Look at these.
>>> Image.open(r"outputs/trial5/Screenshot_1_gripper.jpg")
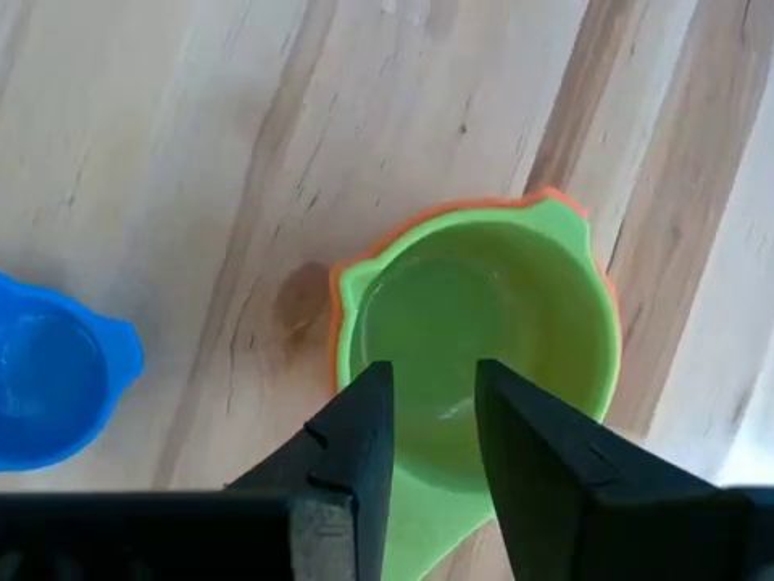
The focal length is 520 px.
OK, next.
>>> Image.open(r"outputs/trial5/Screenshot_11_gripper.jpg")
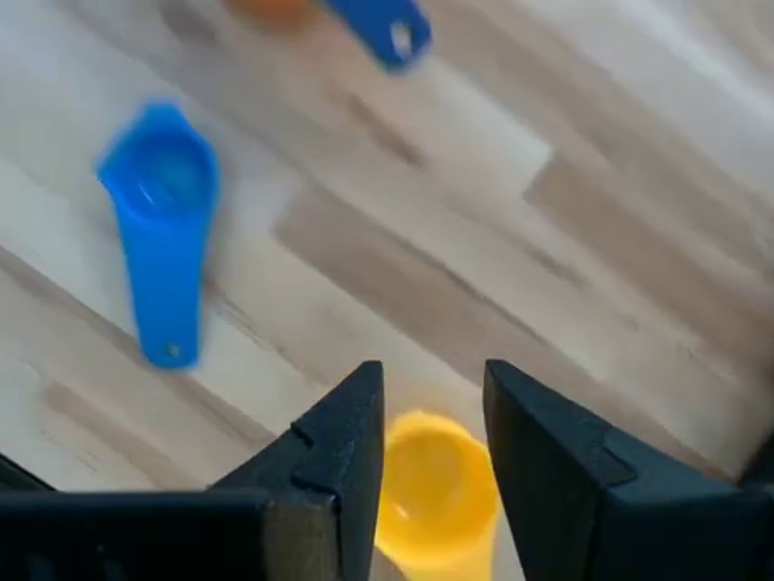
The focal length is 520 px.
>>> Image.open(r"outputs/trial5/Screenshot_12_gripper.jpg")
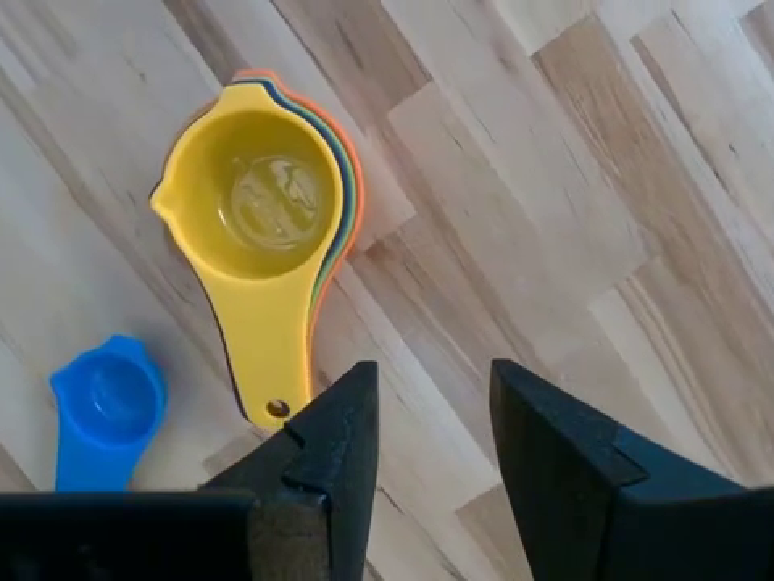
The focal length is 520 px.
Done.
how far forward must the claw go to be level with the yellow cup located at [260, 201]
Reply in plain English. Along the tool axis, the yellow cup located at [260, 201] sits beyond the tool tip by 0.149 m.
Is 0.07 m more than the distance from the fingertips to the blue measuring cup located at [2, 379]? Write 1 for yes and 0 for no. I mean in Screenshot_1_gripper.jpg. 0
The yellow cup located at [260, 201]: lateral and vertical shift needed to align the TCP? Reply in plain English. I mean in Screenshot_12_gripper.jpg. The horizontal and vertical correction to target the yellow cup located at [260, 201] is 0.072 m left and 0.009 m up.
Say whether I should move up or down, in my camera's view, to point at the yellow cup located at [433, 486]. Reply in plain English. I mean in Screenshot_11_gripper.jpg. To line up on the yellow cup located at [433, 486], the camera view shows the gripper should go down.
